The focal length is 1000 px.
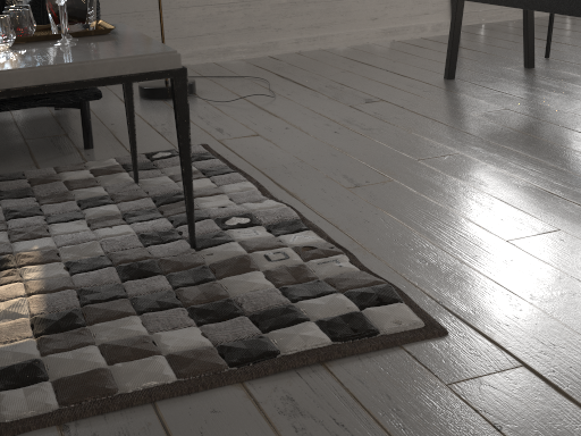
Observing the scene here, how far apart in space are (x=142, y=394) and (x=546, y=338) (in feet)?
2.45

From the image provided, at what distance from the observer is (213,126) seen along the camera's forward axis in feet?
12.7

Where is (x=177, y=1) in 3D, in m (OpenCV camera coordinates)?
(-0.60, -1.14, 5.27)

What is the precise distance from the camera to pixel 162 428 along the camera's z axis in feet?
5.70

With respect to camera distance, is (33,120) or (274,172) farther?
(33,120)

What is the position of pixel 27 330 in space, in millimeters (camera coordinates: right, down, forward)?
(-524, 220, 2100)

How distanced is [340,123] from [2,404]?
219 cm

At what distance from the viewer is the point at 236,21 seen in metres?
5.40

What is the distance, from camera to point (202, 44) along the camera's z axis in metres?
5.38

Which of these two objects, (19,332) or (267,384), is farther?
(19,332)

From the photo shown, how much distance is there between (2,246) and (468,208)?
1208 millimetres

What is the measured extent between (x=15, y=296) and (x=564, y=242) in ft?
4.15

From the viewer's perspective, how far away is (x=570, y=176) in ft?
9.58

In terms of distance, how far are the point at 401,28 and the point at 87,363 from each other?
4.17m

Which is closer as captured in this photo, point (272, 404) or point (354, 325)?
point (272, 404)

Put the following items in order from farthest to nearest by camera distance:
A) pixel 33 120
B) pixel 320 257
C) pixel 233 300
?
pixel 33 120 > pixel 320 257 > pixel 233 300

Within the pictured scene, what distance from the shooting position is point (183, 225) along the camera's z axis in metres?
2.68

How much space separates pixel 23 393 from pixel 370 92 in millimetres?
2720

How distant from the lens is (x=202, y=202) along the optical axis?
2858 millimetres

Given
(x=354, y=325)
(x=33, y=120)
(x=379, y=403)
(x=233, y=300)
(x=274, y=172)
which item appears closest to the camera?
(x=379, y=403)

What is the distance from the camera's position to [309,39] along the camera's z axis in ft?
18.2

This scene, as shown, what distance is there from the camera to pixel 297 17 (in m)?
5.52

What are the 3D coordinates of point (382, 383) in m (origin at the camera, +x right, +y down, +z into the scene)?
(0.16, 0.29, 1.82)
